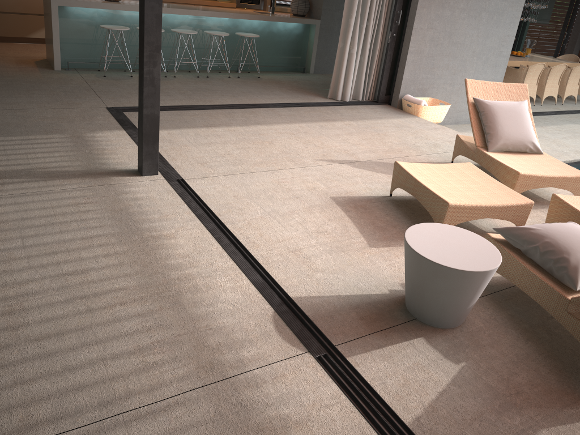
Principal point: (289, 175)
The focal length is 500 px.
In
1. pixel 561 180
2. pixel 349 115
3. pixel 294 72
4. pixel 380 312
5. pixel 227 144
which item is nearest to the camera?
pixel 380 312

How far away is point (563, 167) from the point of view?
14.3ft

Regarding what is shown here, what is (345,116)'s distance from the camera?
626 cm

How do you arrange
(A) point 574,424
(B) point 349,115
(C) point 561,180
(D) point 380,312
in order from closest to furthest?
1. (A) point 574,424
2. (D) point 380,312
3. (C) point 561,180
4. (B) point 349,115

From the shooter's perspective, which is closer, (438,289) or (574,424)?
(574,424)

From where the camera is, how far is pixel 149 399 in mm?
1866

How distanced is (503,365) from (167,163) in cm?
280

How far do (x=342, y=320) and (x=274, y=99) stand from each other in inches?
176

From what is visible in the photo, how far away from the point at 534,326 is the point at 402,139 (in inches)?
127

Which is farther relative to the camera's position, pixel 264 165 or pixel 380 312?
pixel 264 165

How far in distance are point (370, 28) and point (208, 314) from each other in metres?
5.29

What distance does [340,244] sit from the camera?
10.4 ft

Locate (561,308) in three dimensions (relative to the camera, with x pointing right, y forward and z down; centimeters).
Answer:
(130, 239, 64)

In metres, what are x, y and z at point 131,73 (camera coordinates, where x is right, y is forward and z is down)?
(-2.21, 6.96, -1.41)

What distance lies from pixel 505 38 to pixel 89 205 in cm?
680

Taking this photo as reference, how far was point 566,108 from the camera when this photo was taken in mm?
10157

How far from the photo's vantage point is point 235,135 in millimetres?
5006

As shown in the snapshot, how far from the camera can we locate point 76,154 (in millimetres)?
3990

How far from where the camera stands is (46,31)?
6.95 m

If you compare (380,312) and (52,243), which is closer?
(380,312)

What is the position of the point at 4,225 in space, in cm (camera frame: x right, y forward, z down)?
(-164, 287, 29)

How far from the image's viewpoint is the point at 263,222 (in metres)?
3.33

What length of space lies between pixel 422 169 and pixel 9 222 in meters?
2.86
